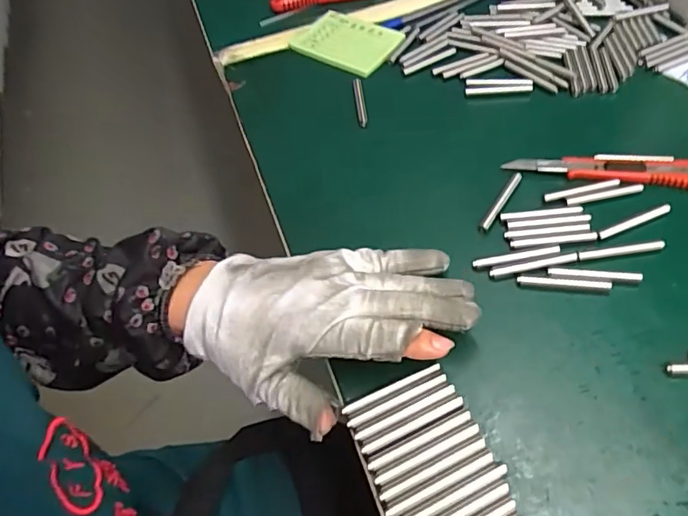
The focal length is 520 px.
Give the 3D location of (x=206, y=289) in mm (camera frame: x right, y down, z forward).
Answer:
(-75, 16, 316)

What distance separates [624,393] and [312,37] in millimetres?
438

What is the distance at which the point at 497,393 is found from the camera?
0.926 ft

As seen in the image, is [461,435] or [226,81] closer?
[461,435]

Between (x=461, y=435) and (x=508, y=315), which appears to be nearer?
(x=461, y=435)

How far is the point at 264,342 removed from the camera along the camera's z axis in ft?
0.945

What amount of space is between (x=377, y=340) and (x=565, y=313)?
0.403ft

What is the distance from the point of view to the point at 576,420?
0.879 ft

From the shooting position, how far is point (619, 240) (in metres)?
0.320

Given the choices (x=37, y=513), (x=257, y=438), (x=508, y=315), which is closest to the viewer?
(x=37, y=513)

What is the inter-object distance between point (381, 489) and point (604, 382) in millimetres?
135

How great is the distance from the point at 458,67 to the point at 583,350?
290 millimetres

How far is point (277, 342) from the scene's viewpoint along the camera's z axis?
0.933 ft

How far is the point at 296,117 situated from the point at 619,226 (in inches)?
13.15

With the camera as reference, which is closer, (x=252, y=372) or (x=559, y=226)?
(x=252, y=372)

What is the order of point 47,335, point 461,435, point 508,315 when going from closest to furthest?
point 461,435 → point 508,315 → point 47,335

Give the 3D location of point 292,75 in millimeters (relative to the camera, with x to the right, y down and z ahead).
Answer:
(-48, -181, 516)

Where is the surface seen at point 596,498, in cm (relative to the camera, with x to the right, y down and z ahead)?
(12.6, 12.0, 24.5)

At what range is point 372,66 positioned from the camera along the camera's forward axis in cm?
48.8

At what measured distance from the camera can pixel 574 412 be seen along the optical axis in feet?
0.888

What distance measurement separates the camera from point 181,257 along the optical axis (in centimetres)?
34.0

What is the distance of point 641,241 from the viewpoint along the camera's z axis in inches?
12.46

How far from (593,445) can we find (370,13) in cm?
46.6
